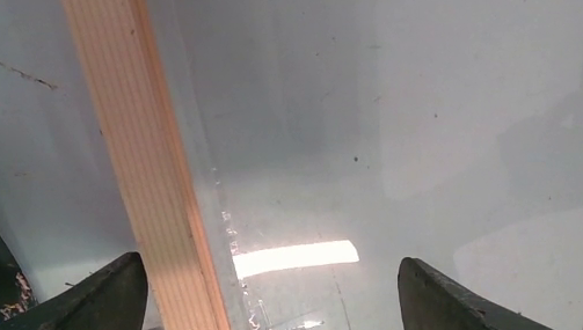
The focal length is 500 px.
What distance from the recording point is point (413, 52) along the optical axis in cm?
17.1

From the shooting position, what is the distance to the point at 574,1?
0.620 ft

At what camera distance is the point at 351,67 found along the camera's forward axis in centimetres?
16.4

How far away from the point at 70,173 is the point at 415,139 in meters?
0.11

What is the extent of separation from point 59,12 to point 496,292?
19.2 centimetres

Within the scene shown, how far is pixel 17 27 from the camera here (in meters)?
0.13

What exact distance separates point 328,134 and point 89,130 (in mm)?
74

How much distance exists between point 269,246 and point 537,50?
0.12 metres

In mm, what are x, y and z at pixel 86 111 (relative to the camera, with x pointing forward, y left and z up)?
(139, 57, 15)

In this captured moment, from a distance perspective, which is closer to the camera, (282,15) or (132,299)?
(132,299)

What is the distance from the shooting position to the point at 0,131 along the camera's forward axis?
5.20 inches

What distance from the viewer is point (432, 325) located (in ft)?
0.38

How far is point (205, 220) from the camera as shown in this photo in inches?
6.22

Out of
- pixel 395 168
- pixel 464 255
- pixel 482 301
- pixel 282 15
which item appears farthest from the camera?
pixel 464 255

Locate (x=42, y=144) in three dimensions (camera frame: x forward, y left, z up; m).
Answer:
(0.136, 0.069, 0.006)

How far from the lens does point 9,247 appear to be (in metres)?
0.14

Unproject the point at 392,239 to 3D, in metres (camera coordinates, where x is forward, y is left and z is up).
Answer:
(0.185, -0.037, -0.028)

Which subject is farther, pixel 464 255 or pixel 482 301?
pixel 464 255

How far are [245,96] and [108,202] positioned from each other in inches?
2.04

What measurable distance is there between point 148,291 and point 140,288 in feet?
0.06

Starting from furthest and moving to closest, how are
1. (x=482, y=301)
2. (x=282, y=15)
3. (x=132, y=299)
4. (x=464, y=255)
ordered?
(x=464, y=255) → (x=282, y=15) → (x=132, y=299) → (x=482, y=301)

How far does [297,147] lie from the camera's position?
16.3cm

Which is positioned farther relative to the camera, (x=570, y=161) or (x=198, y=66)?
(x=570, y=161)
